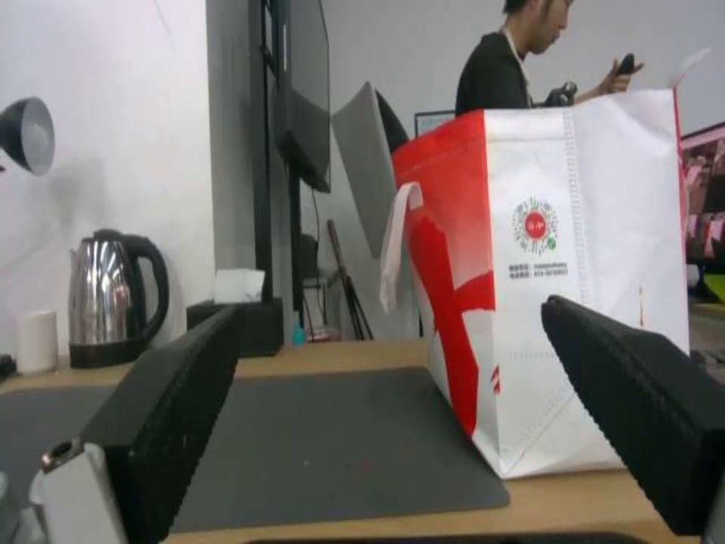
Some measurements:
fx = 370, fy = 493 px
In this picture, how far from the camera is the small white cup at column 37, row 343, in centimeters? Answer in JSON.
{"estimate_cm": 74.7}
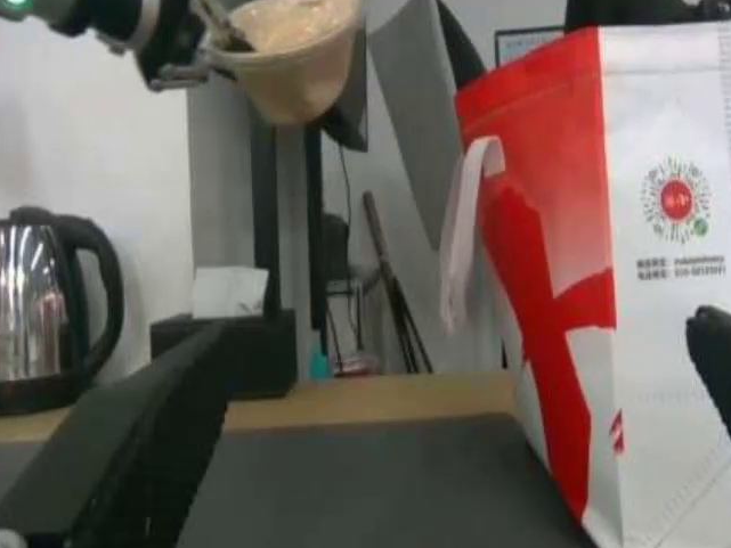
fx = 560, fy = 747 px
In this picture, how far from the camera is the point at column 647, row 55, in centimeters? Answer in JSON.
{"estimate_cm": 34.6}
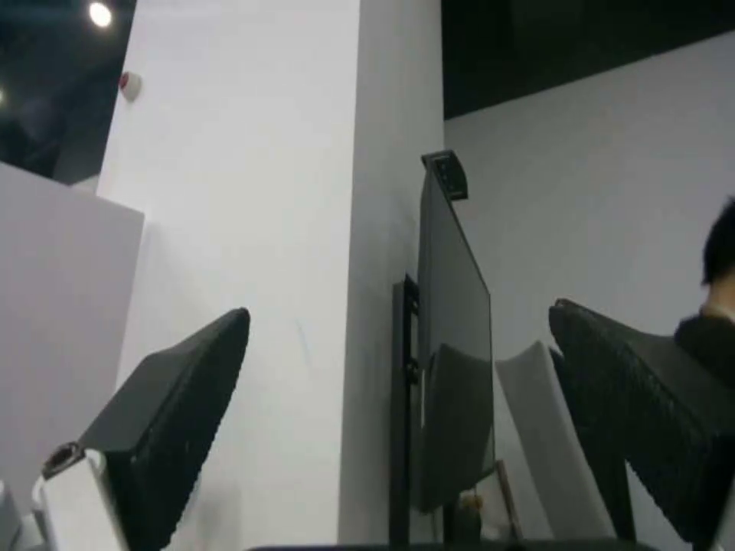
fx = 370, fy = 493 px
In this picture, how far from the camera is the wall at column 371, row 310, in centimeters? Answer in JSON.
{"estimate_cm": 98.8}
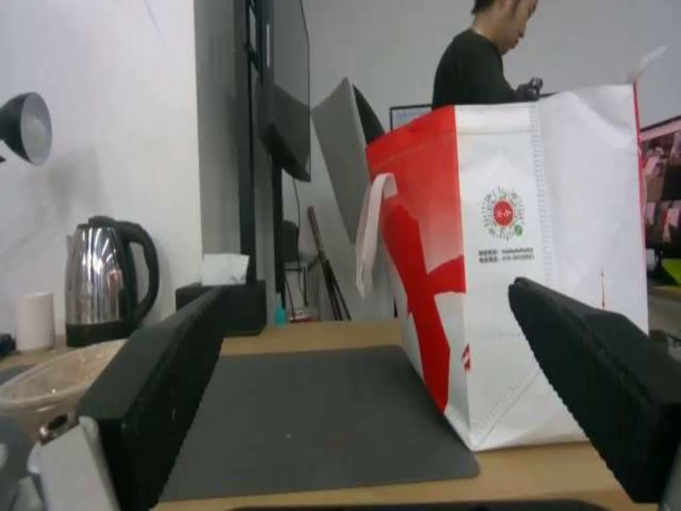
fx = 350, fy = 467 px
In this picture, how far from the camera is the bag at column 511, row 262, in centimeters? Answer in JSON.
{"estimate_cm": 34.5}
